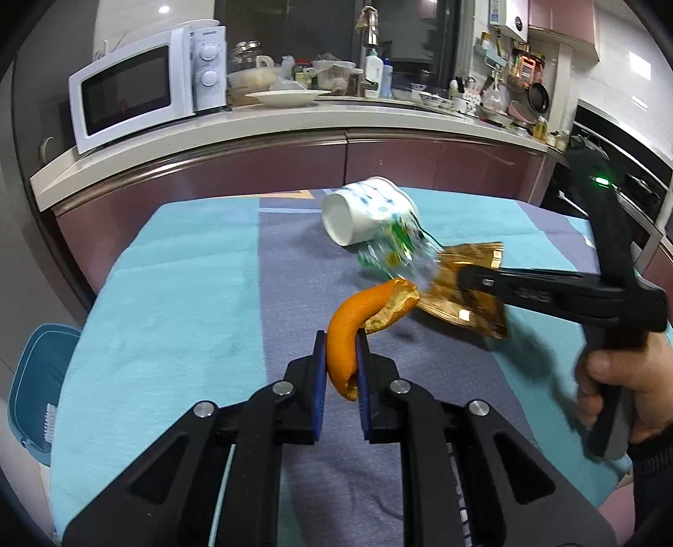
Prompt: Point to a wrapper.
Response: (462, 294)

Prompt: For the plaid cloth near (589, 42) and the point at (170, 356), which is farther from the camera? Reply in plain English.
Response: No plaid cloth in view, so I can't say.

Prompt: At what distance from the camera does the maroon kitchen counter near (294, 160) appear in m? Round it. Reply in plain English.
Response: Approximately 0.53 m.

Prompt: Find the distance between the curved orange peel and the camera. Report lengths in m. Round it. Reply in plain English.
Response: 0.12 m from the camera.

